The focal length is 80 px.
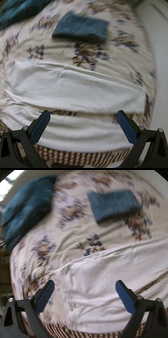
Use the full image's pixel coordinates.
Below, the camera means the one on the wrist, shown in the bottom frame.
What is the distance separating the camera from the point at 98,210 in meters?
0.323

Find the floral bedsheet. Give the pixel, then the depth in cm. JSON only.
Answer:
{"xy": [71, 232], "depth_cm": 37.5}

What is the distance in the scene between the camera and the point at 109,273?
11.84 inches

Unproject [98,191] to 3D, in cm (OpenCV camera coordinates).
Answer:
(8.9, -39.9, 38.1)

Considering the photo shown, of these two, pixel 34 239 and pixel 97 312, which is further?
pixel 34 239

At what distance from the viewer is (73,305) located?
311 millimetres

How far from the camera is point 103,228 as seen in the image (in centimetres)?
33.8

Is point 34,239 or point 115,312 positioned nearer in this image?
point 115,312

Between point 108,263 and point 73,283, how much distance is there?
17.8 cm

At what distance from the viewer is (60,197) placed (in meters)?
0.479

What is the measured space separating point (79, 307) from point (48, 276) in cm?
22.4

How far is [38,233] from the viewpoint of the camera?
463 mm

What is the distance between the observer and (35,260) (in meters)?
0.418

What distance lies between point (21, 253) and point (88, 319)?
2.116ft

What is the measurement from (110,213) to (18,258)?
28.45 inches

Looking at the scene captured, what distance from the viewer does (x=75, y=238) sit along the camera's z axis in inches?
14.36

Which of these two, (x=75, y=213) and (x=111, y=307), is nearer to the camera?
(x=111, y=307)

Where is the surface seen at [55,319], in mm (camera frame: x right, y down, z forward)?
(-159, 354, 301)

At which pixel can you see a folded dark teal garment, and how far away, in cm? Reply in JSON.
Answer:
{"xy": [115, 205], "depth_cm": 30.1}
